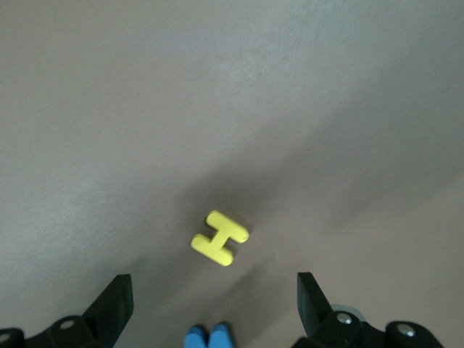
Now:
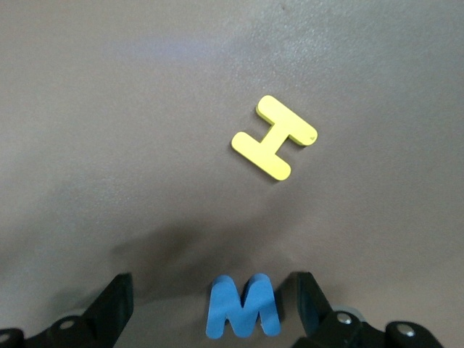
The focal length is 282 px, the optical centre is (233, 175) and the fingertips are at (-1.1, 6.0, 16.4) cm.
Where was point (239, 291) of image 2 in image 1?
[205, 337]
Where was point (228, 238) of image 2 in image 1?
[193, 301]
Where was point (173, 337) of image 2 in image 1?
out of view
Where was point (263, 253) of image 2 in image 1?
[219, 310]
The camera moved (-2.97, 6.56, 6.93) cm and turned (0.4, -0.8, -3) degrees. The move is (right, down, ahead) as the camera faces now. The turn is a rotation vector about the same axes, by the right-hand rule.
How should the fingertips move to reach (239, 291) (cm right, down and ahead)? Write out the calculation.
Match in image 1: (205, 337)
Lens distortion: small
Corrected for the turn = (205, 337) rotated by (-0.4, 0.8, 3) degrees = (200, 338)
Parallax in y = 338 - 291 = 47 px
Pixels from centre = 338 - 175 = 163 px
Depth = (focal length · move down - pixels from centre · move ahead) / parallax = (282 · 6.56 - 163 · 6.93) / 47 = (1849.92 - 1129.59) / 47 = 720.33 / 47 = 15.3 cm
Right of the camera = (x - centre x) · depth / focal length = (239 - 233) · 15.3 / 282 = 0.3 cm
Down from the camera = (y - centre y) · depth / focal length = (291 - 175) · 15.3 / 282 = 6.3 cm
Offset = (right, down, depth) - fingertips = (0.3, 6.3, 15.3) - (-1.1, 6.0, 16.4) = (1.4, 0.3, -1.1) cm
Between the fingers? yes
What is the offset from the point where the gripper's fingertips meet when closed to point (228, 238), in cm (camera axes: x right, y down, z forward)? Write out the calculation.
Match in image 1: (193, 301)
Lens distortion: small
Corrected for the turn = (193, 301) rotated by (-0.4, 0.8, 3) degrees = (190, 301)
Parallax in y = 301 - 238 = 63 px
Pixels from centre = 301 - 175 = 126 px
Depth = (focal length · move down - pixels from centre · move ahead) / parallax = (282 · 6.56 - 126 · 6.93) / 63 = (1849.92 - 873.18) / 63 = 976.74 / 63 = 15.5 cm
Right of the camera = (x - centre x) · depth / focal length = (228 - 233) · 15.5 / 282 = -0.3 cm
Down from the camera = (y - centre y) · depth / focal length = (238 - 175) · 15.5 / 282 = 3.5 cm
Offset = (right, down, depth) - fingertips = (-0.3, 3.5, 15.5) - (-1.1, 6.0, 16.4) = (0.8, -2.5, -0.9) cm
Between the fingers? no
